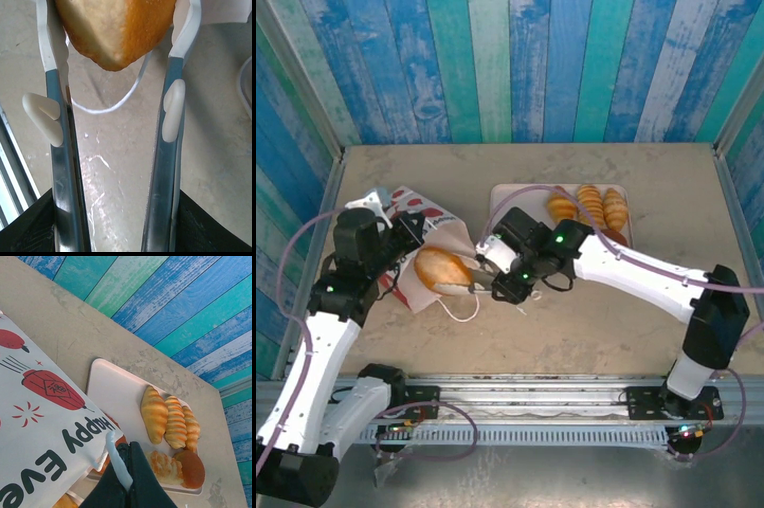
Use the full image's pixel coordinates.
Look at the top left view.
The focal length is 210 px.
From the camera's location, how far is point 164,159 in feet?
0.248

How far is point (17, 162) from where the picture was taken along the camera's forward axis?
0.869ft

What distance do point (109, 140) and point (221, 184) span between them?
0.134 m

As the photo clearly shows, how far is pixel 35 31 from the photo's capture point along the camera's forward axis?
0.262m

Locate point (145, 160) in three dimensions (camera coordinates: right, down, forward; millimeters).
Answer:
(22, 40, 243)

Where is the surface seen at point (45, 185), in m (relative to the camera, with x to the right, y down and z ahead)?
(-0.104, 0.077, 0.258)

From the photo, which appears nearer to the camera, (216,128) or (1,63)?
(216,128)

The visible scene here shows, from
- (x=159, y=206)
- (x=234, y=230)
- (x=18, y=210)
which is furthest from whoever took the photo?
(x=18, y=210)

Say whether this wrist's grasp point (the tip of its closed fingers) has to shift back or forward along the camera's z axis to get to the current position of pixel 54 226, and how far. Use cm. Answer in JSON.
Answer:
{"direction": "back", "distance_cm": 1.9}

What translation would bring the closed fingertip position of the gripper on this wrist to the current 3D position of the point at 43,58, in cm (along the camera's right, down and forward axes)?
(-3.4, -6.4, 0.0)

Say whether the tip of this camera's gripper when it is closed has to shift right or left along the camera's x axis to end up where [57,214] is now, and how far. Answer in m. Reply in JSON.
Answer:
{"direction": "left", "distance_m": 0.019}

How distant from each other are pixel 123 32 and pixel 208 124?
161 mm

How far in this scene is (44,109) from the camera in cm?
8.1

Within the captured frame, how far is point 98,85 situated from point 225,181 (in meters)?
0.181

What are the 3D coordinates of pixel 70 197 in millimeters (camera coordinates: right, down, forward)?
(-21, 26, 74)

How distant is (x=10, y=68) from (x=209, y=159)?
0.275m

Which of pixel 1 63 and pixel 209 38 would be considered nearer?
pixel 209 38

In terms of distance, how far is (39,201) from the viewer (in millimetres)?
73

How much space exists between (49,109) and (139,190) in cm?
18.7

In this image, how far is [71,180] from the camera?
77 mm

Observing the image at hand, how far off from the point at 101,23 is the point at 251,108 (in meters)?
0.189

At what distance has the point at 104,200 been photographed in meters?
0.248

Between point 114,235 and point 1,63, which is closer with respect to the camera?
point 114,235

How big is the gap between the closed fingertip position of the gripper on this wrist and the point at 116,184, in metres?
0.156

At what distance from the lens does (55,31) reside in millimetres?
105

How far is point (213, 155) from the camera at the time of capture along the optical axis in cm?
23.4

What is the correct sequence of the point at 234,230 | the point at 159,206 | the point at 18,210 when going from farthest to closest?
the point at 18,210, the point at 234,230, the point at 159,206
